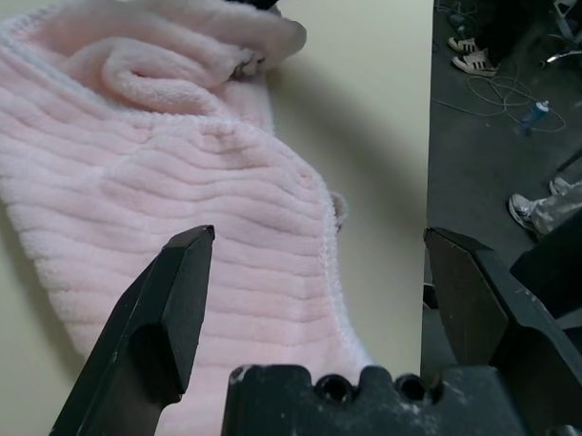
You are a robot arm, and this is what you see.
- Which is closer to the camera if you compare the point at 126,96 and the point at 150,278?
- The point at 150,278.
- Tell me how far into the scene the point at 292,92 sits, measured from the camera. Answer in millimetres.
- 310 millimeters.
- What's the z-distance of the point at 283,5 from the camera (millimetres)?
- 402 millimeters.
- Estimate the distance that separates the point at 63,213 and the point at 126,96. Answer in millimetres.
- 90 millimeters.
